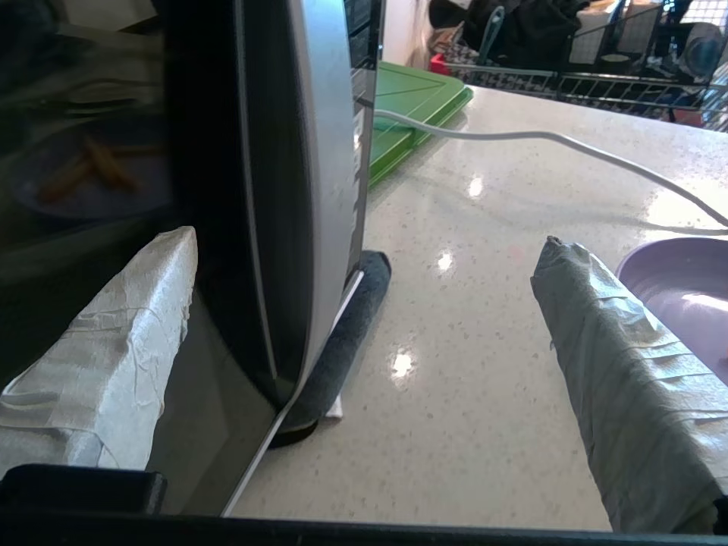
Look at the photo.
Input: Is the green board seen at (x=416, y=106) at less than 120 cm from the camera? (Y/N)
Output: Y
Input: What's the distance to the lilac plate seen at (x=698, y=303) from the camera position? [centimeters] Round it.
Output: 40
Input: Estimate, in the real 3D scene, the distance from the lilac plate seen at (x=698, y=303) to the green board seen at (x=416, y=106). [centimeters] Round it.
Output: 36
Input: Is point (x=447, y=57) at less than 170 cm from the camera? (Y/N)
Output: Y
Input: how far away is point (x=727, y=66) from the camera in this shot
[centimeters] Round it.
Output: 106
